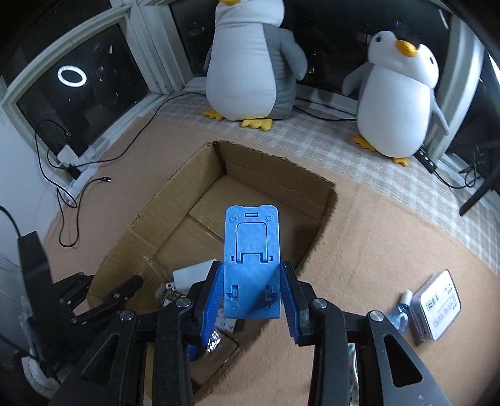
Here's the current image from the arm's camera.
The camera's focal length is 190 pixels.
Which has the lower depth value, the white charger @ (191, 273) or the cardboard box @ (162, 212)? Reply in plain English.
The nearer to the camera, of the white charger @ (191, 273) and the cardboard box @ (162, 212), is the white charger.

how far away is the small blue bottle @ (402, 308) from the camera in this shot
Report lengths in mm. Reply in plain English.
The small blue bottle @ (402, 308) sits 145 mm from the camera.

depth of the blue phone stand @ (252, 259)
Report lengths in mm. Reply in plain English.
The camera sees the blue phone stand @ (252, 259) at a depth of 120 mm.

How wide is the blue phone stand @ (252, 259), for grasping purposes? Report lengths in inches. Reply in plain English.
In reality, the blue phone stand @ (252, 259) is 1.4 in wide.

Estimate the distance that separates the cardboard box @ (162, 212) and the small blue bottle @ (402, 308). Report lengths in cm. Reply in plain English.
Between the cardboard box @ (162, 212) and the small blue bottle @ (402, 308), the distance is 30.2 cm.

